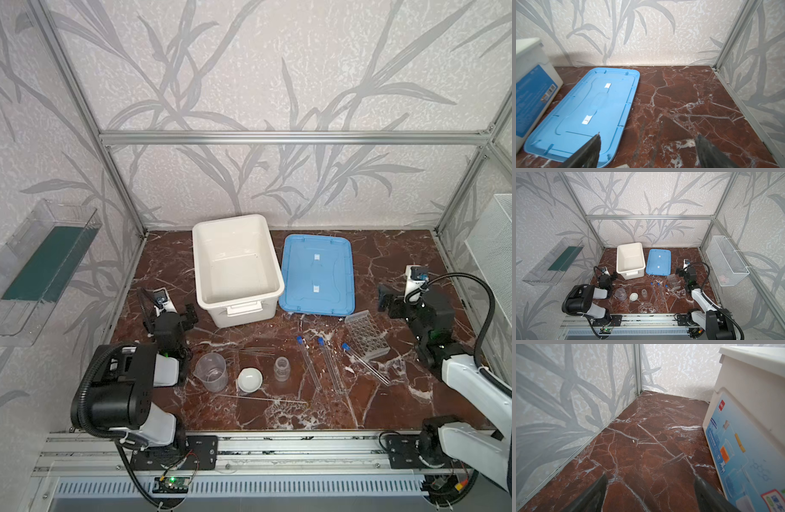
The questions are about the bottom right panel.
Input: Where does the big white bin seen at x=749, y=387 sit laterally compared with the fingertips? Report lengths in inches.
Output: 5.0 inches right
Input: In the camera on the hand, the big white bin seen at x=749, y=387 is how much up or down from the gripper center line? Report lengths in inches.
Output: 3.0 inches up
